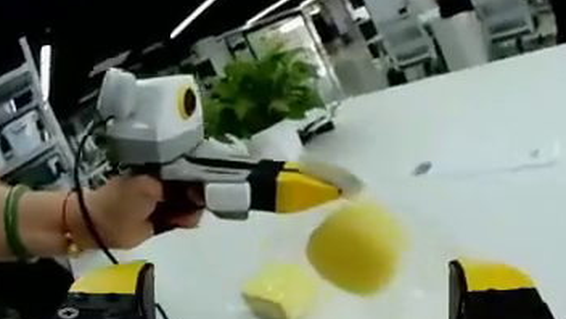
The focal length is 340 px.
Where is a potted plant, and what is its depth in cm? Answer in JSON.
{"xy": [258, 102], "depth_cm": 85.9}
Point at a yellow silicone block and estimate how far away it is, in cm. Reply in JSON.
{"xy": [278, 292], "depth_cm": 37.8}
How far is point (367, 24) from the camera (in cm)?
537.6
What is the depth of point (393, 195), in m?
0.558
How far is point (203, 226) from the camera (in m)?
0.798
